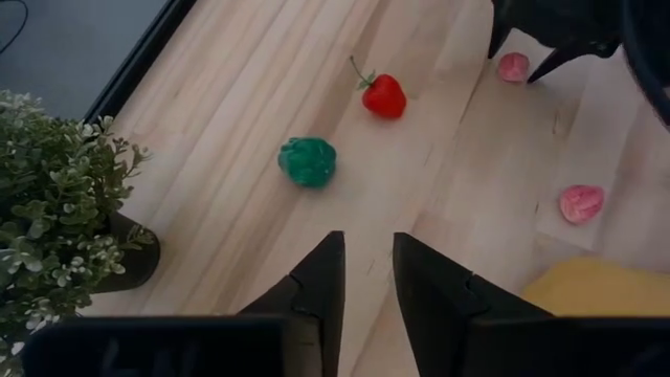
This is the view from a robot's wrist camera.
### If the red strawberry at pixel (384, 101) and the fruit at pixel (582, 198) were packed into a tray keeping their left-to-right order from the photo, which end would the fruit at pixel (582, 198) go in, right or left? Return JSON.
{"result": "right"}

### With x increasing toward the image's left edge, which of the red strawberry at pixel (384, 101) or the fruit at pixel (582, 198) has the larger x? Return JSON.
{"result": "the red strawberry"}

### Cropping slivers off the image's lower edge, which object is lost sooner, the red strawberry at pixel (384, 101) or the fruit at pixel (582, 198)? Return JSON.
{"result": "the fruit"}

